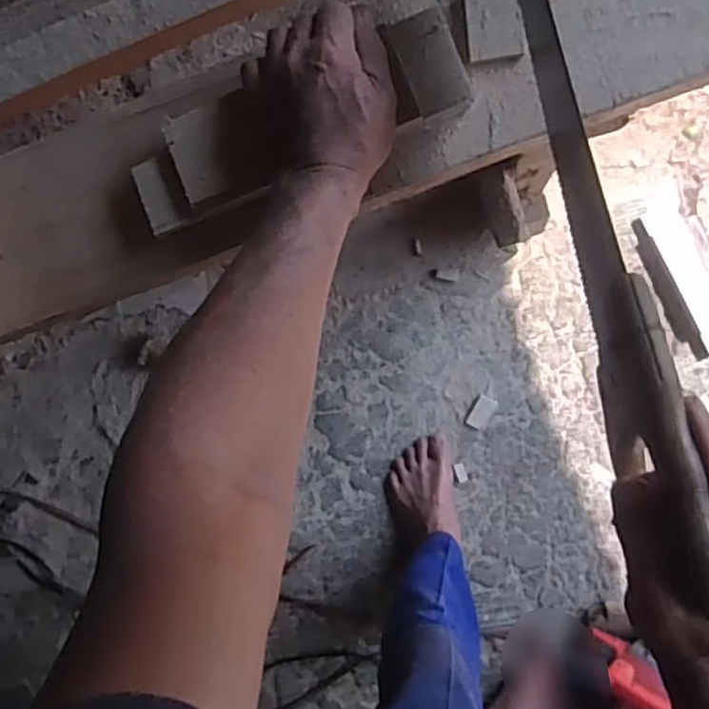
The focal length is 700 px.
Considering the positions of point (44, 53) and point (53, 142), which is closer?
point (53, 142)

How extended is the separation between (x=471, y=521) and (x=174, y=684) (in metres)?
1.010

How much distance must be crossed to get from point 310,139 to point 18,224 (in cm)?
27.0

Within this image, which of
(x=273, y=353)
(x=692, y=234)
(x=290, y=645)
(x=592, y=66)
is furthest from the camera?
(x=290, y=645)

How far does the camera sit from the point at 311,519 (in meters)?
1.221

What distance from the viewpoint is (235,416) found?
312 millimetres

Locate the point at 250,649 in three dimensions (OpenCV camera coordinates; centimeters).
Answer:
(-3.8, 10.6, 25.6)

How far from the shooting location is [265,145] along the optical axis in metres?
0.462

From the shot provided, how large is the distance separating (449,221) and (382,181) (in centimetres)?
67.4

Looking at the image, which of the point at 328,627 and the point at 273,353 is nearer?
the point at 273,353

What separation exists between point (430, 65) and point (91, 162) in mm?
268

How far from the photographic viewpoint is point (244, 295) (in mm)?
363

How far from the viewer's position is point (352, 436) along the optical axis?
3.970 ft

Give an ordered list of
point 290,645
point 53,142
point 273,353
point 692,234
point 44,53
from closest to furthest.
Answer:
point 273,353, point 53,142, point 44,53, point 692,234, point 290,645

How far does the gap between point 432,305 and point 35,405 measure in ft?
2.424

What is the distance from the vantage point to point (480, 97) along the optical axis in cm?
49.2

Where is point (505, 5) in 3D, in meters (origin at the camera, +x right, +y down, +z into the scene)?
(0.105, -0.244, 0.477)

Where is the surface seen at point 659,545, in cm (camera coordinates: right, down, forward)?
(15.0, 9.4, 35.5)

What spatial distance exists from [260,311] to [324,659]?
102.7 centimetres

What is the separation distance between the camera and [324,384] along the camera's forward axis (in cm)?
120.9

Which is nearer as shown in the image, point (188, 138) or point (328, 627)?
point (188, 138)

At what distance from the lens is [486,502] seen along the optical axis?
3.905 ft

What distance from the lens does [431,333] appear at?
1.186m
